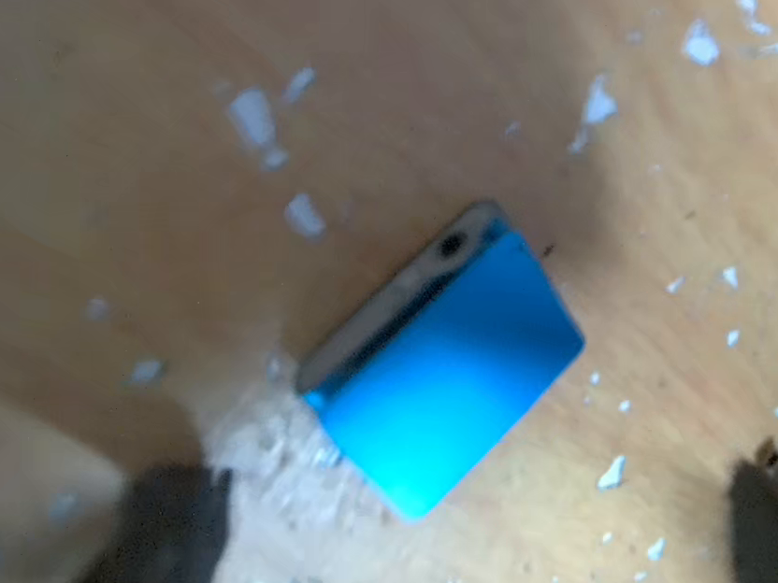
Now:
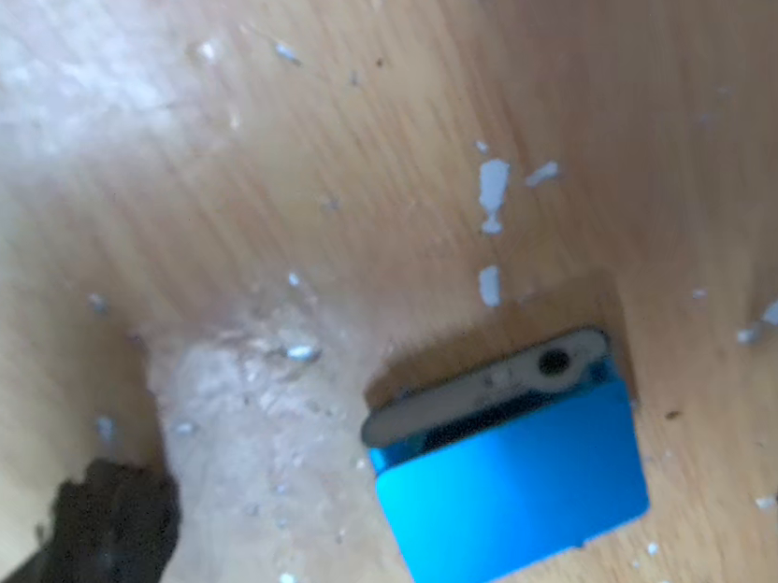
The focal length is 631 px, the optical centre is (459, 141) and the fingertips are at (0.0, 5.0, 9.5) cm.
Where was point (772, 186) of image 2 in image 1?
out of view
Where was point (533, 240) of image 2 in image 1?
[325, 152]
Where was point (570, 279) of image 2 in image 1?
[383, 172]
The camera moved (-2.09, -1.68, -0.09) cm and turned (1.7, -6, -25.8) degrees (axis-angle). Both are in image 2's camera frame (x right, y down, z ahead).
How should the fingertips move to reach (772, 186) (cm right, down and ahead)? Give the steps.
In image 1: out of view, so can't triangulate
Depth by eye ≈ 10.2 cm
Right of the camera = (x − centre x) × depth ÷ focal length = (772 − 459) × 10.2 ÷ 631 = 5.1 cm
Down from the camera = (y − centre y) × depth ÷ focal length = (186 − 141) × 10.2 ÷ 631 = 0.7 cm
From the fingertips = (right, down, depth) − fingertips = (5.1, 0.7, 10.2) − (0.0, 5.0, 9.5) = (5.1, -4.3, 0.7) cm
Between the fingers? no
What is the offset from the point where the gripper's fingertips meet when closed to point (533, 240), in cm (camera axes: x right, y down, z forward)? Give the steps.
In image 1: (325, 152)
Lens distortion: small
With the camera's turn undone = (325, 152) rotated by (-1.7, 6, 25.8) degrees = (395, 126)
Parallax in x = 395 − 533 = -138 px
Pixels from centre = 395 − 459 = -64 px
Depth = (focal length × move right − pixels from centre × move ahead) ÷ parallax = (631 × (-2.09) − (-64) × (-0.09)) ÷ (-138) = (-1318.79 − 5.76) ÷ (-138) = -1324.55 ÷ (-138) = 9.6 cm
Right of the camera = (x − centre x) × depth ÷ focal length = (533 − 459) × 9.6 ÷ 631 = 1.1 cm
Down from the camera = (y − centre y) × depth ÷ focal length = (240 − 141) × 9.6 ÷ 631 = 1.5 cm
From the fingertips = (right, down, depth) − fingertips = (1.1, 1.5, 9.6) − (0.0, 5.0, 9.5) = (1.1, -3.5, 0.1) cm
Between the fingers? no
